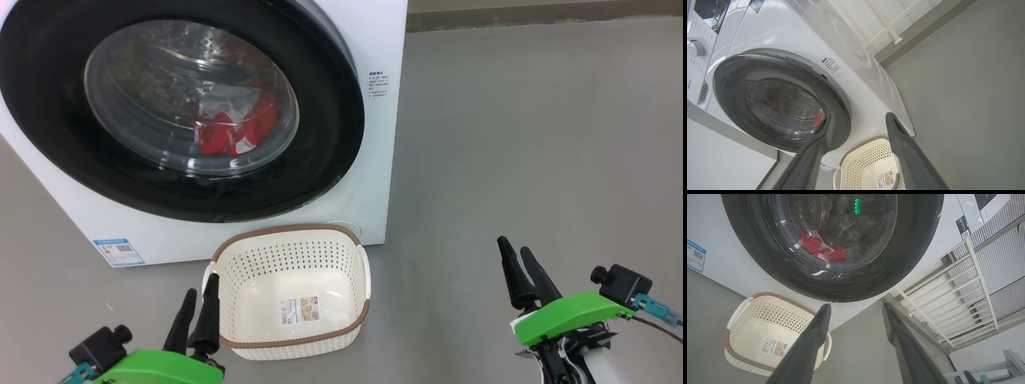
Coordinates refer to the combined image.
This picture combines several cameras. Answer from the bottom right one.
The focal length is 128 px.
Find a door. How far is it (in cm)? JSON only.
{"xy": [911, 259], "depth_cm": 34.6}
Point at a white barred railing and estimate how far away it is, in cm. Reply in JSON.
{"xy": [950, 299], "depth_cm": 170.1}
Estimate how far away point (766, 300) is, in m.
0.450
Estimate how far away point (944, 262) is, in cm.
143.9
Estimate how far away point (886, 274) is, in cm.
38.3
